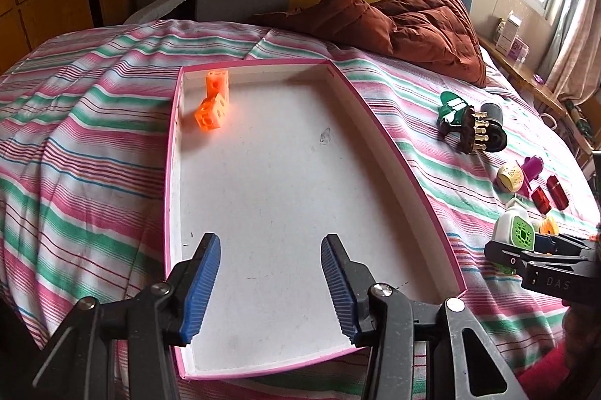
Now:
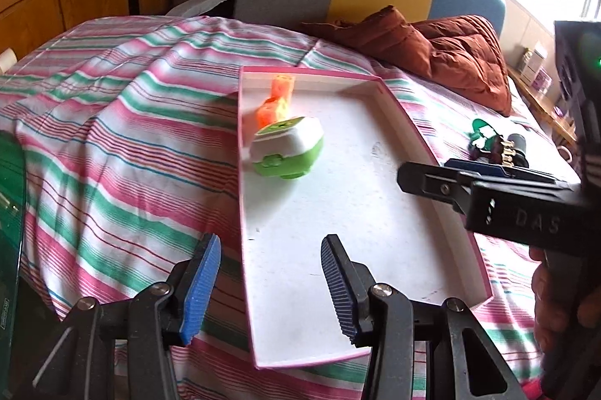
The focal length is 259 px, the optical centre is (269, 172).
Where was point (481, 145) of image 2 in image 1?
[450, 119]
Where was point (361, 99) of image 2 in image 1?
[312, 84]
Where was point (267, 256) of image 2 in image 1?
hidden
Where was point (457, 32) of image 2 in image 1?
[421, 7]
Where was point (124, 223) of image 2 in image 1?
[73, 238]
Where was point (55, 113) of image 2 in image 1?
[17, 138]
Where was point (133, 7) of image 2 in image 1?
[97, 19]
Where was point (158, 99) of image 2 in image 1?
[106, 111]
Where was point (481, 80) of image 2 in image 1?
[449, 52]
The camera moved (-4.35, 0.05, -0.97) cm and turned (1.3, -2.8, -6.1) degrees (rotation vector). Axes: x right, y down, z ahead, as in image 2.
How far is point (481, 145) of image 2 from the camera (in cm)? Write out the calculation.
Same point in image 1: (450, 119)
Lens distortion: too large to triangulate
Estimated depth: about 28.0 cm
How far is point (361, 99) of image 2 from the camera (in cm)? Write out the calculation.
Same point in image 1: (312, 84)
Lens distortion: too large to triangulate
Estimated depth: about 32.0 cm
